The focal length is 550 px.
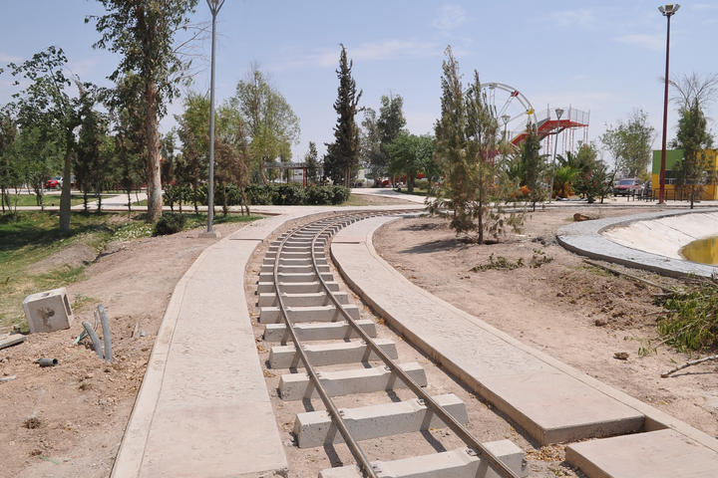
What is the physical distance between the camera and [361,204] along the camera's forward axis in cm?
4478

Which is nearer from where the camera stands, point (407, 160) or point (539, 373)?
point (539, 373)

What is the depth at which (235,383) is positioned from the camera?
651 centimetres

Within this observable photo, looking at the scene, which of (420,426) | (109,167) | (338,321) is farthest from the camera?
(109,167)

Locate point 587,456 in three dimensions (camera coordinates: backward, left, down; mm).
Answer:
(-4824, -2019, 1922)

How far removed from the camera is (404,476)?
14.5ft

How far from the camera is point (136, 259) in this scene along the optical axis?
17.2m

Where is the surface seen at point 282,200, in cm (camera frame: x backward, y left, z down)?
(-3988, 556, -280)

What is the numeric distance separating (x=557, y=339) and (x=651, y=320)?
1.85 metres

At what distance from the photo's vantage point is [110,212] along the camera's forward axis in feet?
118

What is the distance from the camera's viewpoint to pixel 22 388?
657 cm

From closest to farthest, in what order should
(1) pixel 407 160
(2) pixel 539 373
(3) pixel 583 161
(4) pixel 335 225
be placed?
1. (2) pixel 539 373
2. (4) pixel 335 225
3. (3) pixel 583 161
4. (1) pixel 407 160

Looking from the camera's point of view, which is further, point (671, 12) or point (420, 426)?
point (671, 12)

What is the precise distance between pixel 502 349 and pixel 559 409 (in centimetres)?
209

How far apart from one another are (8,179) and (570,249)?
115 feet

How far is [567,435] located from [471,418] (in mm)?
991

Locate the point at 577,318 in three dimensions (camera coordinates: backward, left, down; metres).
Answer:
(-10.12, -4.05, 1.47)

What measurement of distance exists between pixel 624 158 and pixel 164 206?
57017mm

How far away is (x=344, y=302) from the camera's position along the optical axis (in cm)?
1062

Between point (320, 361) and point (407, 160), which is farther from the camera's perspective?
point (407, 160)

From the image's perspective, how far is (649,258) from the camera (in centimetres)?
1220

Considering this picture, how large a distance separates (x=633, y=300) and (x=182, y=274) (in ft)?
32.8

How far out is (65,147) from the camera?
31.3 meters
